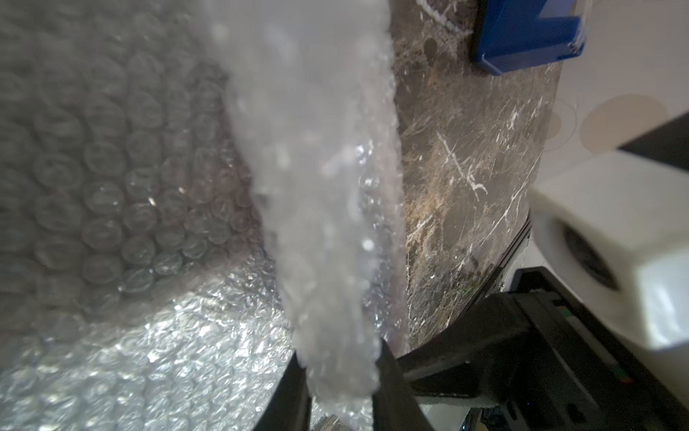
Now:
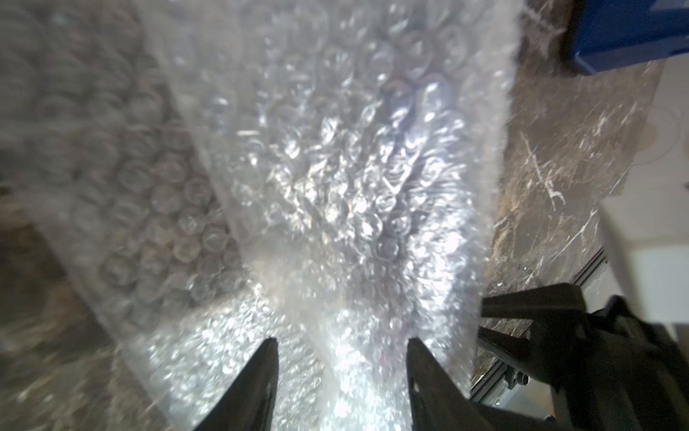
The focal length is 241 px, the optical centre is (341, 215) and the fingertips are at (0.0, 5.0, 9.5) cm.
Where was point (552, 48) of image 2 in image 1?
[460, 49]
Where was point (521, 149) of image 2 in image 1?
[440, 149]
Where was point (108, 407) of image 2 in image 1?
out of view
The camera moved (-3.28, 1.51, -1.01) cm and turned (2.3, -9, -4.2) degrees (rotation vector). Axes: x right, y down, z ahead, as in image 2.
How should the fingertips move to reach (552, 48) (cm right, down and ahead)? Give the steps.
Match in image 1: (460, 49)
Lens distortion: small
With the camera's turn undone = (460, 49) rotated by (-2.3, 9, 4.2) degrees = (520, 58)
Shift in x = 520 - 552 = -32 px
Pixels from centre = 520 - 341 = 179 px
Depth = (focal length * move right - pixels from centre * move ahead) / shift = (241 * (-3.28) - 179 * (-1.01)) / (-32) = (-790.48 - (-180.79)) / (-32) = -609.69 / (-32) = 19.1 cm
Right of the camera ≈ 16.7 cm
Down from the camera ≈ -12.4 cm
Offset = (right, down, depth) - fingertips = (16.7, -12.4, 19.1) - (0.0, 5.0, 9.5) = (16.7, -17.4, 9.6) cm
If I closed now, would that point be between the fingertips? no
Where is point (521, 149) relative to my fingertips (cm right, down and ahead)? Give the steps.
Match in image 1: (440, 149)
Lens distortion: small
With the camera's turn undone = (440, 149) rotated by (-2.3, 9, 4.2) degrees = (491, 164)
Shift in x = 491 - 521 = -30 px
Pixels from centre = 491 - 341 = 150 px
Depth = (focal length * move right - pixels from centre * move ahead) / shift = (241 * (-3.28) - 150 * (-1.01)) / (-30) = (-790.48 - (-151.5)) / (-30) = -638.98 / (-30) = 21.3 cm
Right of the camera ≈ 16.0 cm
Down from the camera ≈ -5.5 cm
Offset = (right, down, depth) - fingertips = (16.0, -5.5, 21.3) - (0.0, 5.0, 9.5) = (16.0, -10.5, 11.8) cm
If I closed now, would that point be between the fingertips? no
